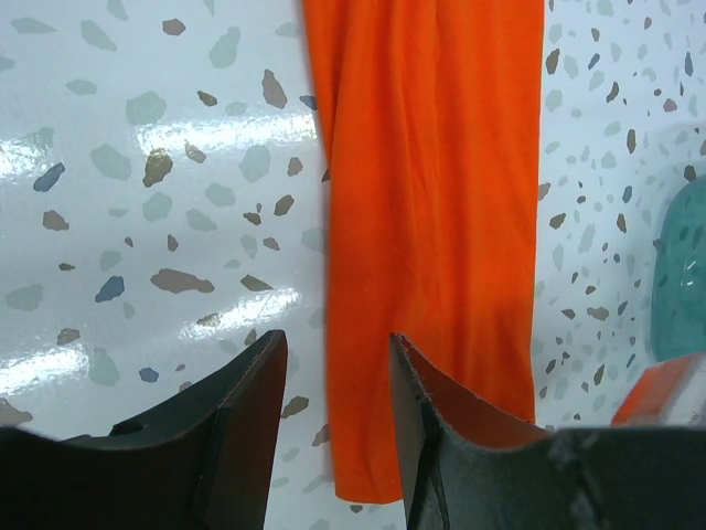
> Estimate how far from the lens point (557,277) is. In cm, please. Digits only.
35.2
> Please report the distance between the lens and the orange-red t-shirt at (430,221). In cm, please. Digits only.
27.3
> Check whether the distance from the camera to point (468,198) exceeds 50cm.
no
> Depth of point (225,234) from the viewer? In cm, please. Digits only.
23.3
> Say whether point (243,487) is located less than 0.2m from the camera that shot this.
yes
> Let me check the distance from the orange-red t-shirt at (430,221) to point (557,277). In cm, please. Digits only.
14.6
